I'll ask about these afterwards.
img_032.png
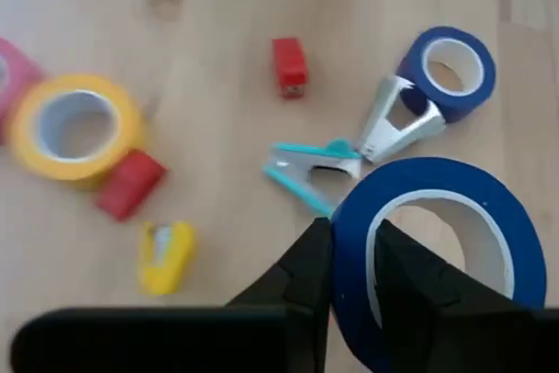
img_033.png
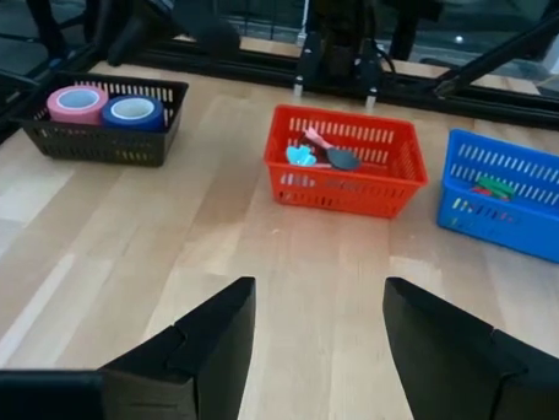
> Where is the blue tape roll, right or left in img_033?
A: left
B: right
A: left
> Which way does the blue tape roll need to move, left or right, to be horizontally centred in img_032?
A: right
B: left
B: left
